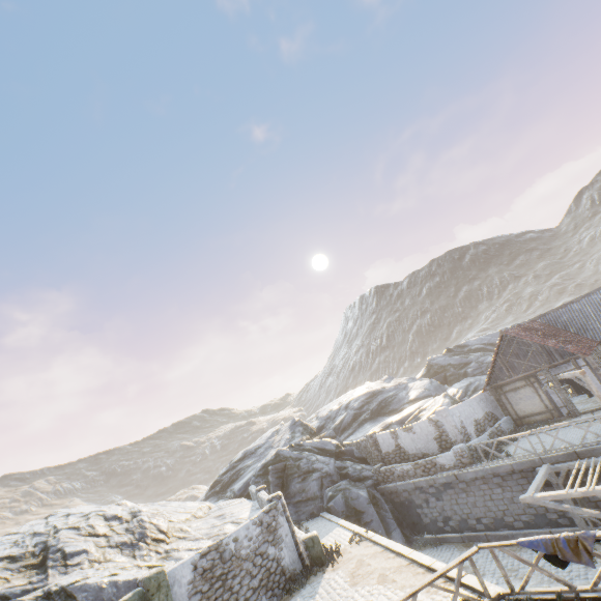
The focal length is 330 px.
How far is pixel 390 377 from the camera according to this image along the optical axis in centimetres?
4134

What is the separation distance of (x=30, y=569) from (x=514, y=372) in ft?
90.7

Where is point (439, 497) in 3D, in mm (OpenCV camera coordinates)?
(8096, 11574, 19269)

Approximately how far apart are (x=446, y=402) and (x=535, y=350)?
7.72 meters

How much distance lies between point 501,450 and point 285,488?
1436 cm

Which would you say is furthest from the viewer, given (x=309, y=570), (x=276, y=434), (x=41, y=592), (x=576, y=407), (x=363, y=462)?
(x=276, y=434)

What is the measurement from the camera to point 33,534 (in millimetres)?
17190

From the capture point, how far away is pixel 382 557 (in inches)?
487

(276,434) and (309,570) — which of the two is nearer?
(309,570)

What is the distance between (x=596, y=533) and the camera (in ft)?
22.8

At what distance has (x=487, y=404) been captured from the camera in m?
22.3

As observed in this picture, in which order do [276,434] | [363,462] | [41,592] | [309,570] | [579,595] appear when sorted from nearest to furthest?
[579,595] → [41,592] → [309,570] → [363,462] → [276,434]

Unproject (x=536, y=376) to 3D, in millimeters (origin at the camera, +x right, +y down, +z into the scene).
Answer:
(14585, 4798, 20807)

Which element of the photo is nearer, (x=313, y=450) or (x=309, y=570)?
(x=309, y=570)

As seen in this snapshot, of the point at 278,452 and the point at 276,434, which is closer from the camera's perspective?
the point at 278,452

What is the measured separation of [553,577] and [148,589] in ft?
35.4

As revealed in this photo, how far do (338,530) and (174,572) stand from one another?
32.0 feet

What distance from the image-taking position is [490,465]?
682 inches

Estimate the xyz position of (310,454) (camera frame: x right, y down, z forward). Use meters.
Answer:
(0.71, 11.76, 24.92)

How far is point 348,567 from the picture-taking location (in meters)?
12.8

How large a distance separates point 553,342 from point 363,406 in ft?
63.9

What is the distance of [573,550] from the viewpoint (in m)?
7.10

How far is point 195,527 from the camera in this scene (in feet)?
62.4
